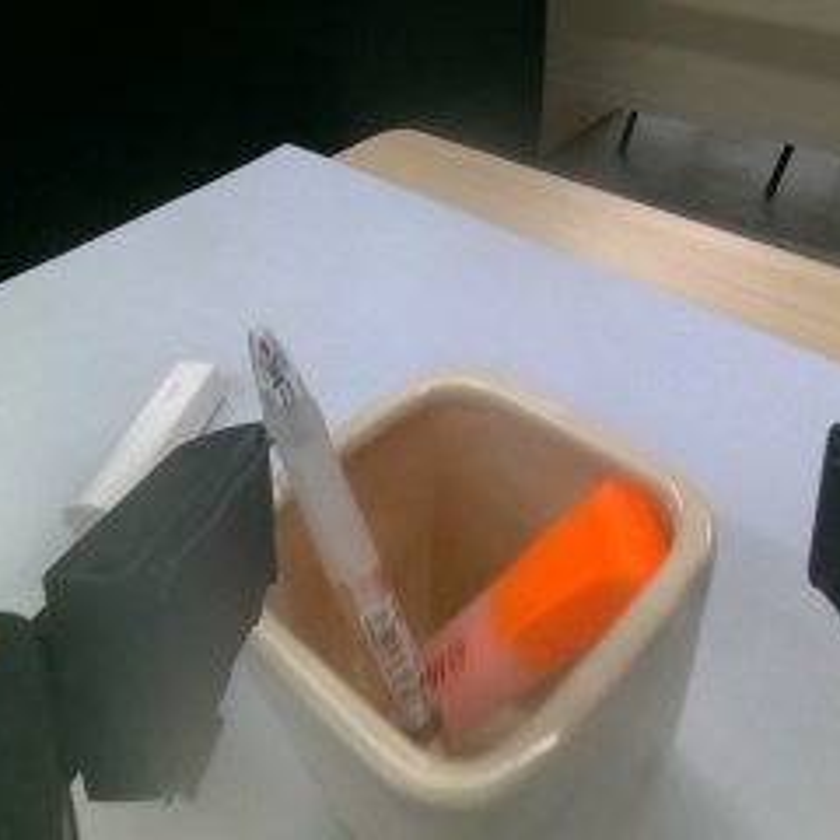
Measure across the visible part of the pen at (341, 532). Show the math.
Actual span ≈ 1.2 cm
Opposite edges: (313, 544), (365, 523)
Span in the image = sqrt((365 - 313)^2 + (544 - 523)^2) = 56 px
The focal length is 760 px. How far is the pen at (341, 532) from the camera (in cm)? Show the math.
Depth = focal length * actual span / span in the image = 760 * 1.2 / 56 = 16.3 cm
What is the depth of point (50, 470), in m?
0.321
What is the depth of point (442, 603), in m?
0.225
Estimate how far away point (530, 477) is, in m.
0.180
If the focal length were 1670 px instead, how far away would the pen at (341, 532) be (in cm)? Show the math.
Depth = focal length * actual span / span in the image = 1670 * 1.2 / 56 = 35.8 cm
